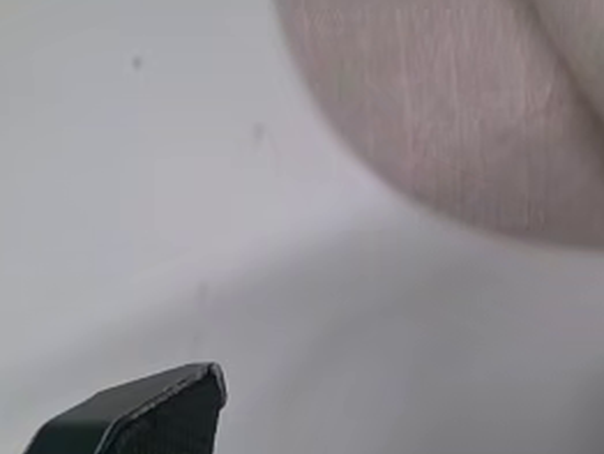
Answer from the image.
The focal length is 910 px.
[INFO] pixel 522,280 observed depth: 19 centimeters
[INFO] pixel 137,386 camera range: 9 centimeters
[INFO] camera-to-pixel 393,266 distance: 19 centimeters
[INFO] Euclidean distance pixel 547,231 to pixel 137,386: 12 centimeters
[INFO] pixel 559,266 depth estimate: 19 centimeters
